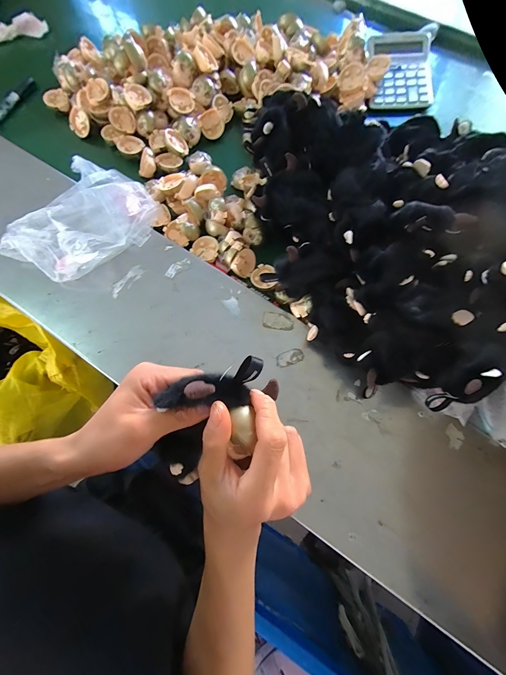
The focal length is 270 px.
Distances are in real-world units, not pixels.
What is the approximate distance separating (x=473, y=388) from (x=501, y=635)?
0.290m

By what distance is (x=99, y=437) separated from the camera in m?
0.209

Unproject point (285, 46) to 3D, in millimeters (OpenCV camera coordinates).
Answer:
(66, -595, 555)

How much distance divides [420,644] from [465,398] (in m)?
1.002

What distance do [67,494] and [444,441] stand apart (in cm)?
50.0

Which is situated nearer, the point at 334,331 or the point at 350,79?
the point at 334,331

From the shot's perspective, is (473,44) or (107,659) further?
(473,44)

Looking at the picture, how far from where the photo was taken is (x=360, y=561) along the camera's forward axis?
34.1 centimetres

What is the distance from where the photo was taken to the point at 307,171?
41.4 centimetres

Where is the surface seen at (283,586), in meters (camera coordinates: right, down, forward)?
(0.068, 0.557, 0.609)

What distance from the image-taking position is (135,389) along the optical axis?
0.219m

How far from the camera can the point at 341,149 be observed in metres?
0.391

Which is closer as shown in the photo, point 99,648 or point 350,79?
point 99,648

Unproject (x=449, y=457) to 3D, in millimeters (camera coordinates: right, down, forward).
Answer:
(266, 163, 368)

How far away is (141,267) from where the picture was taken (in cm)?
46.1

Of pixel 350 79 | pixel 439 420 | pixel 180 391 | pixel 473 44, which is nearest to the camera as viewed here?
pixel 180 391

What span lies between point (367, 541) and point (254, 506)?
26.4cm

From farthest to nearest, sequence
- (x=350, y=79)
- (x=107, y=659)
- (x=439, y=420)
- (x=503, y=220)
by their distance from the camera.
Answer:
(x=350, y=79) > (x=439, y=420) > (x=503, y=220) > (x=107, y=659)

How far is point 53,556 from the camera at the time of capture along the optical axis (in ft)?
0.871

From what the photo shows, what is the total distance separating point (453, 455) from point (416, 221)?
1.025 feet

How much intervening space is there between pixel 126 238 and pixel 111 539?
43.5 cm

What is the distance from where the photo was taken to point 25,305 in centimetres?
45.2

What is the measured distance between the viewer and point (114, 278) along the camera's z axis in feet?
1.479
